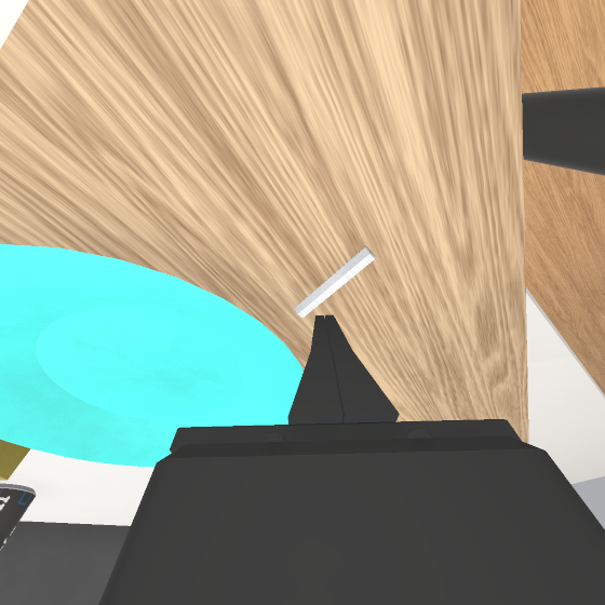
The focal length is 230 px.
Question: If I'm looking through this camera, how far away is the plate at [126, 359]?
Answer: 5.6 inches.

Question: does the spot at pixel [54, 368] sit closer to the lens than the spot at pixel [446, 161] does
Answer: No.

Question: Please tell me the depth of the spot at pixel [348, 297] as seen from the camera.
Answer: 5.0 inches.

Question: Depth to the spot at pixel [91, 346], please.
Answer: 5.2 inches.

